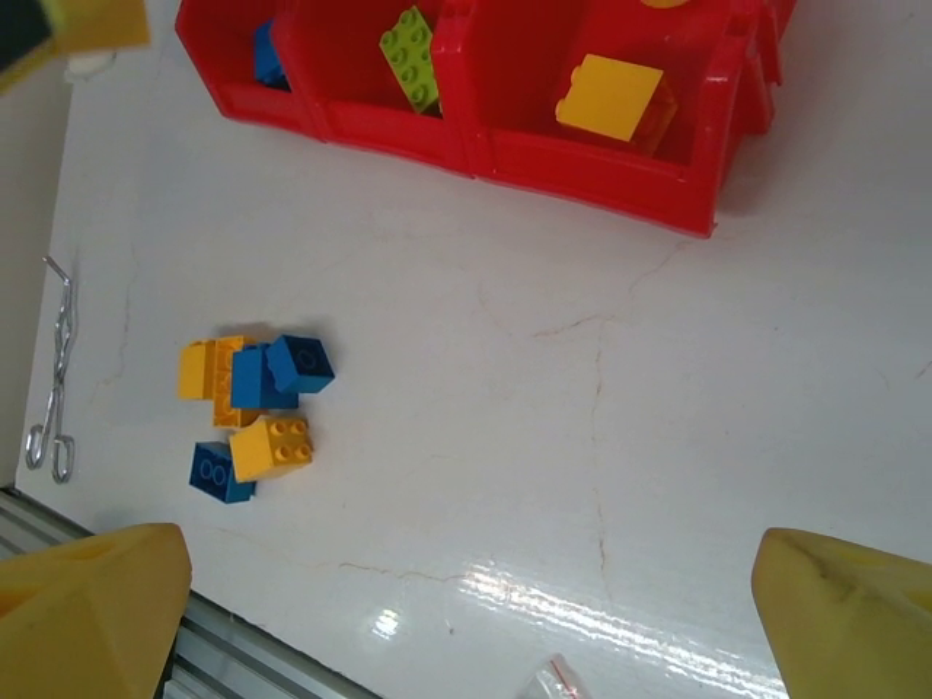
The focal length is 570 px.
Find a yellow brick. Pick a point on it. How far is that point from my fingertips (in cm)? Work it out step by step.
Where the fingertips would meet: pixel (471, 554), depth ~ 9.4 cm
Yellow brick: pixel (273, 447), depth ~ 35.6 cm
Forward = object depth - fingertip depth = 35.6 - 9.4 = 26.2 cm
Right of the fingertips ~ -12.0 cm
Down from the fingertips ~ 2.8 cm
Straight-line distance = sqrt(forward**2 + right**2 + down**2) = sqrt(26.2**2 + (-12.0)**2 + 2.8**2) = 29.0 cm
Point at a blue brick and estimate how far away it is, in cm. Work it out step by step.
Pixel: (299, 363)
Edge pixels: (268, 364), (329, 364)
Apparent span = 329 - 268 = 61 px
True span ~ 3.8 cm
Distance from the camera = focal length * true span / apparent span = 570 * 3.8 / 61 = 35.5 cm
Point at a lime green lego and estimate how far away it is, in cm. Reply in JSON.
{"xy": [405, 42], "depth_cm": 33.4}
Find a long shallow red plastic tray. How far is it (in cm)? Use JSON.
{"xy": [506, 54], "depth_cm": 25.9}
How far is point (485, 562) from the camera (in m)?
0.299
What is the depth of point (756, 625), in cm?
22.9
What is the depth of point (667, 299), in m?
0.261
